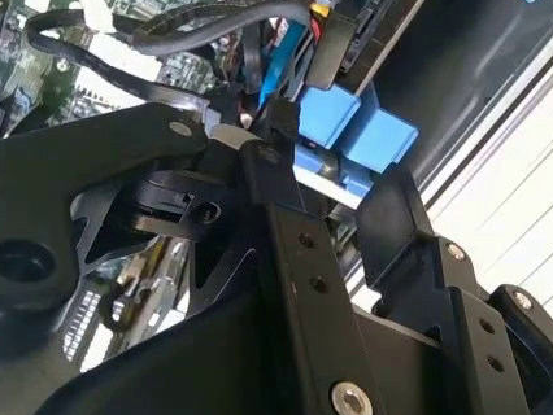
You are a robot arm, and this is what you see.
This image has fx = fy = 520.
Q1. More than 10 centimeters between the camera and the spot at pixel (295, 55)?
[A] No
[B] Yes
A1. B

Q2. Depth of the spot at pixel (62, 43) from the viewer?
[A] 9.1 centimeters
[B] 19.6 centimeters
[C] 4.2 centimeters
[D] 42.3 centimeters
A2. B

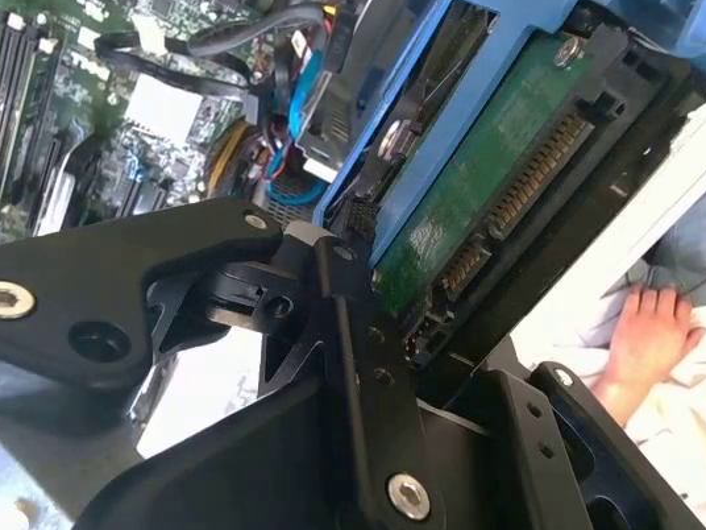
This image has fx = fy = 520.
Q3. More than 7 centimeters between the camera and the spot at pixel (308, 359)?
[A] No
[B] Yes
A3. B

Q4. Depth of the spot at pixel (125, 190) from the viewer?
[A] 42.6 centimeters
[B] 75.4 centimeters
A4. A

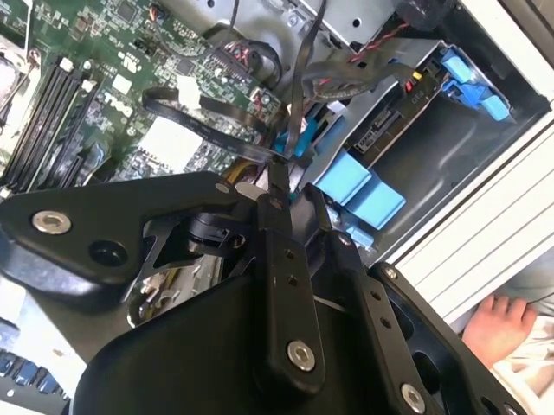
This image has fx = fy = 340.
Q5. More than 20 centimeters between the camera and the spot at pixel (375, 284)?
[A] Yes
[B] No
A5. B

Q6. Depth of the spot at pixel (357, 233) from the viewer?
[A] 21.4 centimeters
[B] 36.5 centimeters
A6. A

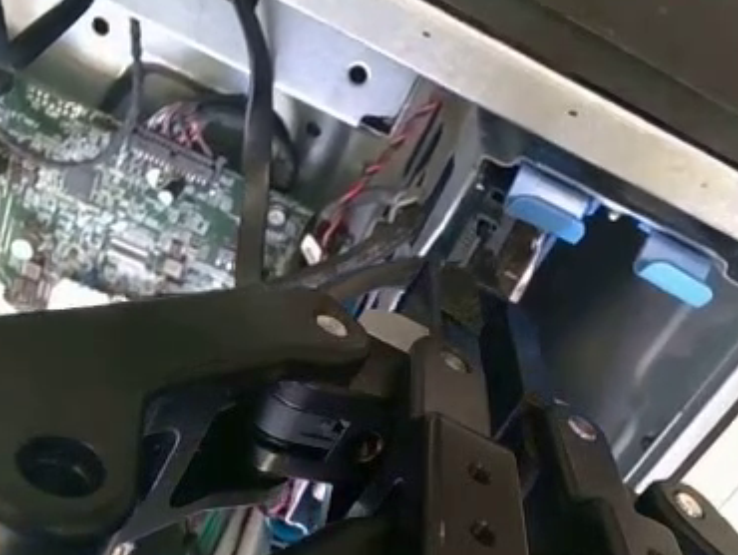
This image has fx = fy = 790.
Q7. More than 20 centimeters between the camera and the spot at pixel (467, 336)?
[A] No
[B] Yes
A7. A

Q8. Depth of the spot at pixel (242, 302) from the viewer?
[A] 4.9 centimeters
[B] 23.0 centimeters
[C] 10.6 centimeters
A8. C

